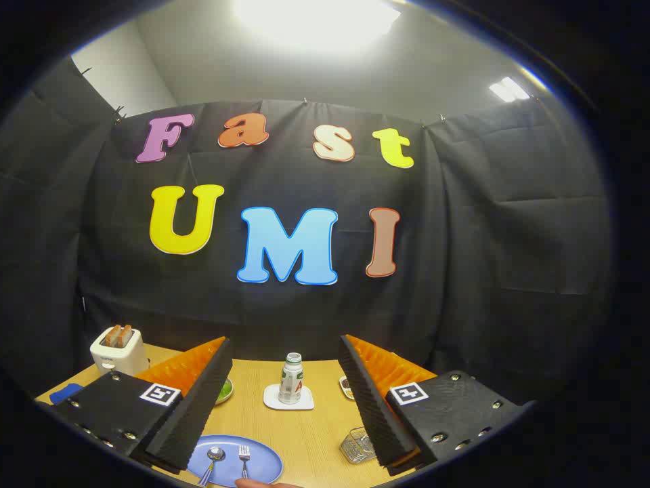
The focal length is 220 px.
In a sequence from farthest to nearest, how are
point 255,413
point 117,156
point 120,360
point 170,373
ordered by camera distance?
point 117,156 → point 255,413 → point 120,360 → point 170,373

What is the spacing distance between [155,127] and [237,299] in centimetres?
93.6

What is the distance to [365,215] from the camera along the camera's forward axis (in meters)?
0.791

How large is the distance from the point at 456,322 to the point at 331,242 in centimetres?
65.0

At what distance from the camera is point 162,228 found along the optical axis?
628 mm

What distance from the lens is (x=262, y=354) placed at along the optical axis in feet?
2.174

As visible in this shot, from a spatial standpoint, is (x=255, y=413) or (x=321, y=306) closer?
(x=255, y=413)

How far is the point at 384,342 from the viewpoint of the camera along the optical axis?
2.529 feet

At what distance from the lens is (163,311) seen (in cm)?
59.9

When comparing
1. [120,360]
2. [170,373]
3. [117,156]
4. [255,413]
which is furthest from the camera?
[117,156]

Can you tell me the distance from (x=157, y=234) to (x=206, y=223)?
0.199 meters

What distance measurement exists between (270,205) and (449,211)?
754 millimetres

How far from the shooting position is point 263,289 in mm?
688

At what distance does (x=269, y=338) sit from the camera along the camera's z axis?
26.55 inches

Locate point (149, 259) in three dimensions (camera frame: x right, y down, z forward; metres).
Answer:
(-0.613, 0.056, 0.607)

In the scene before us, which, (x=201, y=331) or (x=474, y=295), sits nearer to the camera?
(x=201, y=331)

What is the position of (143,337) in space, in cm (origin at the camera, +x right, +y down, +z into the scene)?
(-67.5, 41.0, 56.3)

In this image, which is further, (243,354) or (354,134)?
(354,134)

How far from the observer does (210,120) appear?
69.6 cm

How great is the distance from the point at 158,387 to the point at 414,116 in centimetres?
163.5

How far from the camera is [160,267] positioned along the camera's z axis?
2.014 ft

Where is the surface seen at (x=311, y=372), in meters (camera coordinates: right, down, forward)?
(-0.026, 0.481, 0.615)

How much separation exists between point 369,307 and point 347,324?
0.348ft
